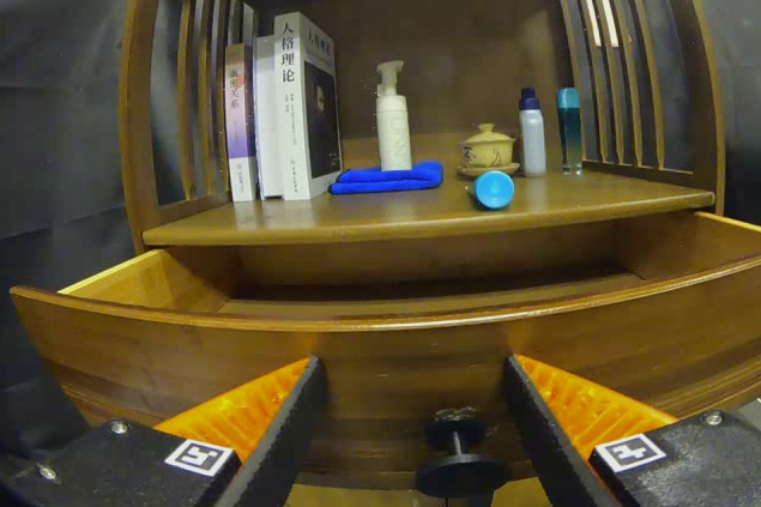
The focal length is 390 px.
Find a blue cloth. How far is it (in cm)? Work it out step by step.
Pixel: (358, 179)
Edge pixels: (332, 185), (441, 173)
Span in the image = √((441 - 332)² + (185 - 173)²) = 110 px
True span ≈ 13.4 cm
Depth = focal length · true span / span in the image = 390 · 13.4 / 110 = 47.5 cm
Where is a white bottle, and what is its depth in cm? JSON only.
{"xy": [391, 101], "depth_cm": 50.7}
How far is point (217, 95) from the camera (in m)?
0.44
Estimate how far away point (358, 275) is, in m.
0.45
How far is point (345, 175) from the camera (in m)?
0.48
